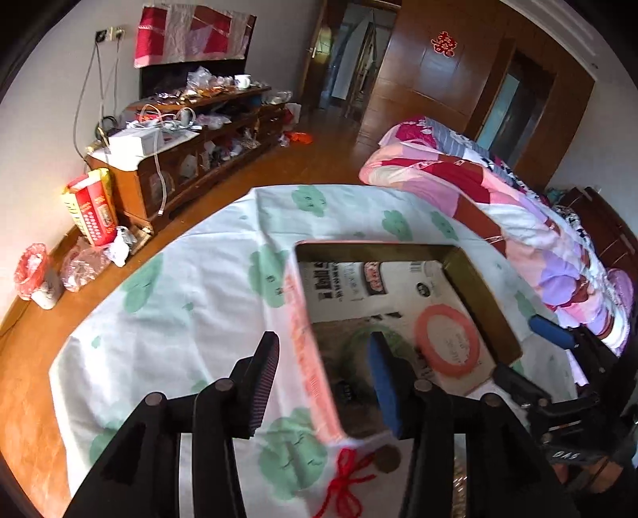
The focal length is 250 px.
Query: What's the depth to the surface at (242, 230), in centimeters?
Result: Looks like 23.3 centimeters.
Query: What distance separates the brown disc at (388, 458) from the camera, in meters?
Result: 0.135 meters from the camera.
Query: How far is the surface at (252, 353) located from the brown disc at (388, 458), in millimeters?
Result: It comes to 127 millimeters.
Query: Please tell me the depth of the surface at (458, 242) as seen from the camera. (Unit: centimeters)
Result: Roughly 32.7 centimeters.
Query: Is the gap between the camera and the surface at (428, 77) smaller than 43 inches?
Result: no
